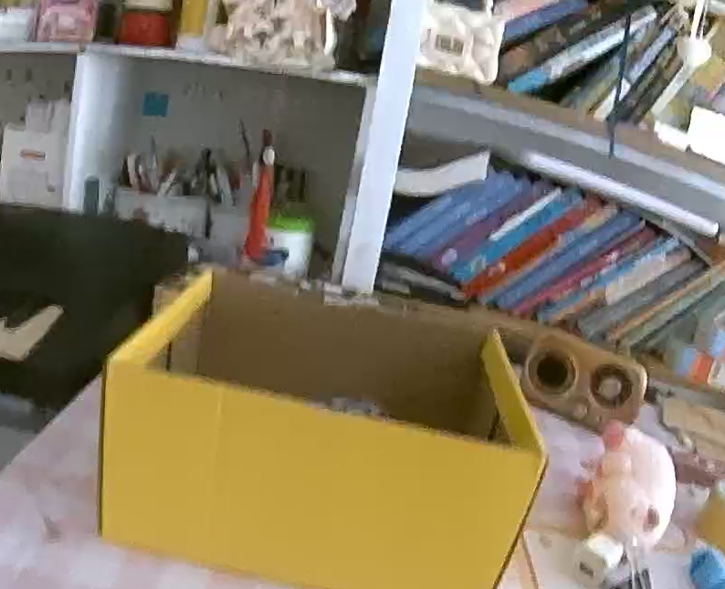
Do you think the spot at pixel (504,369) or the spot at pixel (551,371) is closer to the camera?
Options: the spot at pixel (551,371) | the spot at pixel (504,369)
the spot at pixel (504,369)

From this vantage point, how far off is the spot at pixel (323,491)?
Options: 13.5 inches | 7.2 inches
13.5 inches

nearer the camera? the spot at pixel (525,565) or the spot at pixel (454,66)
Options: the spot at pixel (525,565) | the spot at pixel (454,66)
the spot at pixel (525,565)

Which is the far one, the spot at pixel (223,372) or the spot at pixel (700,315)?
Options: the spot at pixel (700,315) | the spot at pixel (223,372)
the spot at pixel (700,315)

